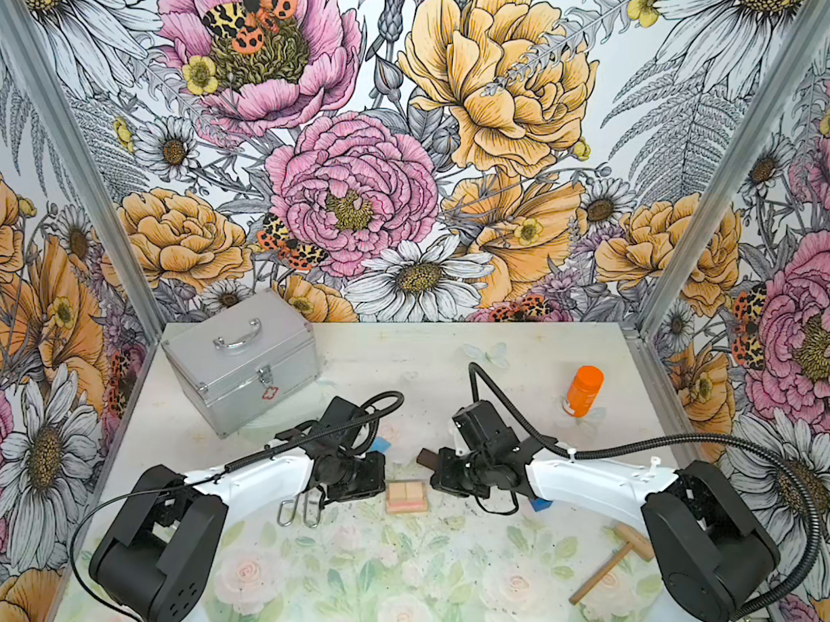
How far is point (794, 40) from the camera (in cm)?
79.6
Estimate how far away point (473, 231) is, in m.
1.072
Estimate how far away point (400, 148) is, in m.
0.941
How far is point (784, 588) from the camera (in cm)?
47.6
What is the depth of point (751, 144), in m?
0.909
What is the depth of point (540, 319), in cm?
127.0
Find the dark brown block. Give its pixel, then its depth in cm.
(425, 457), 99.3 cm
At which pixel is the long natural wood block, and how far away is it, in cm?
(390, 507), 93.1 cm
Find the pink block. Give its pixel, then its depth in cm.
(393, 504), 93.3 cm
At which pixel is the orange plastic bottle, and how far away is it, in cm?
(587, 382), 101.4 cm
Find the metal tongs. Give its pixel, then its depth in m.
(313, 499), 0.945 m
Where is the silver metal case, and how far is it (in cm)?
(242, 360), 95.7 cm
